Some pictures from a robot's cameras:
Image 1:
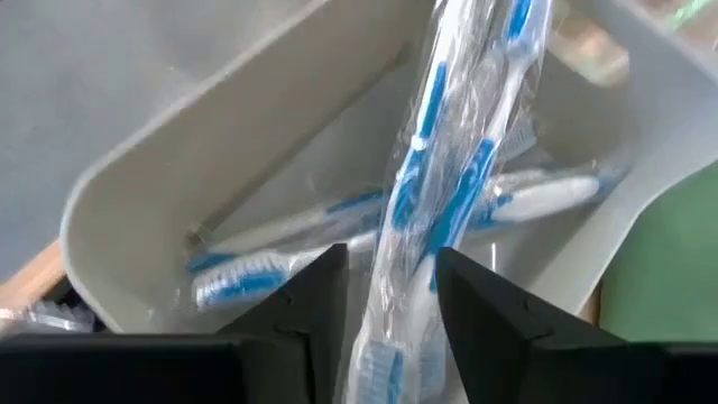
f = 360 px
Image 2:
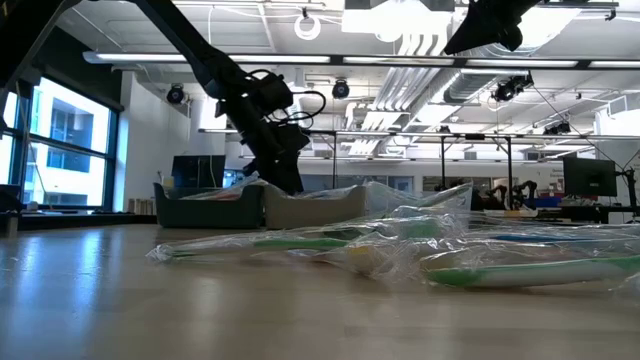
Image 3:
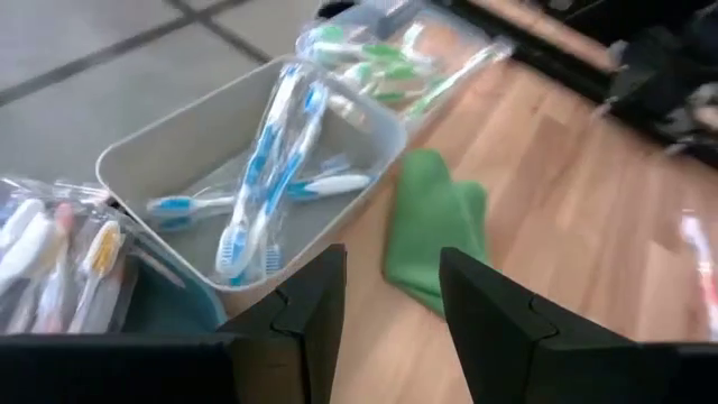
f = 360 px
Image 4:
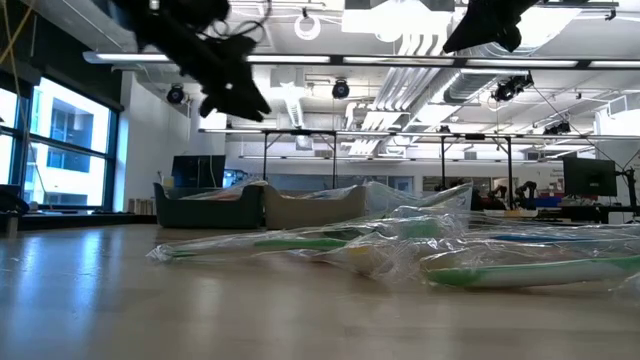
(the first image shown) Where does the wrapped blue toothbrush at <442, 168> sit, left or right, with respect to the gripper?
right
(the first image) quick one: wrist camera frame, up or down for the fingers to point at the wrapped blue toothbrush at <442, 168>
up
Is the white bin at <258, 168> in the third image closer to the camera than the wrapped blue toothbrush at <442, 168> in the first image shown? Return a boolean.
false
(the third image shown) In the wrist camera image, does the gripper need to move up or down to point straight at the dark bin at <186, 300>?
down
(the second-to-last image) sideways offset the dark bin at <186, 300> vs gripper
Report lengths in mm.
left: 119 mm
